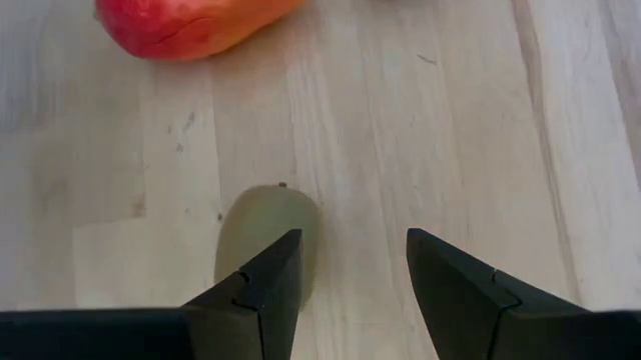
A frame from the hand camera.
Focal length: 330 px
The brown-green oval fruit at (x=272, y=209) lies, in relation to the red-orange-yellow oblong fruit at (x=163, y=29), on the right side of it in the image.
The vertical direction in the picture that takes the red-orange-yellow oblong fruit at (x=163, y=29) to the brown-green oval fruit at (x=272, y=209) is down.
